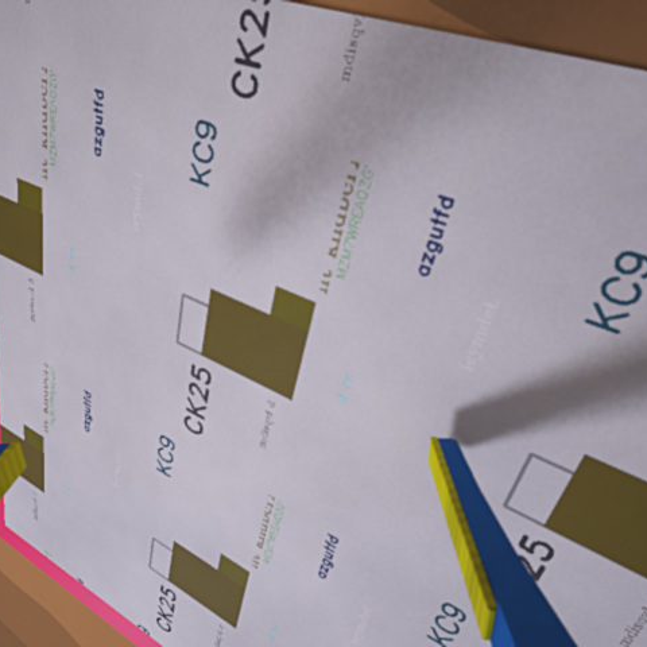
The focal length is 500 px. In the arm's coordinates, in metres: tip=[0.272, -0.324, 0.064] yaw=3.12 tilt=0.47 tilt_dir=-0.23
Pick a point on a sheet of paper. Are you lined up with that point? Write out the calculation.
Sheet of paper: pixel (361, 310)
Going straight down, the gripper lands at: (283, 403)
Offset right in the image ≈ 0.020 m
Offset up in the image ≈ 0.027 m
Image right, in the arm's axes = (cos(yaw), sin(yaw)) = (cos(3.12), sin(3.12)) = (-1.000, 0.022)
Image up, in the arm's axes = (-sin(yaw), cos(yaw)) = (-0.022, -1.000)
Move = offset right × image right + offset up × image up = 0.020 × (-1.000, 0.022) + 0.027 × (-0.022, -1.000) = (-0.021, -0.027) m
Goal = tip + move = (0.272, -0.324) + (-0.021, -0.027) = (0.251, -0.351) m
Length of the move = √((-0.021)² + (-0.027)²) = 0.034 m
Lined up (within 0.02 m)? 0.034 ≥ 0.02, so no
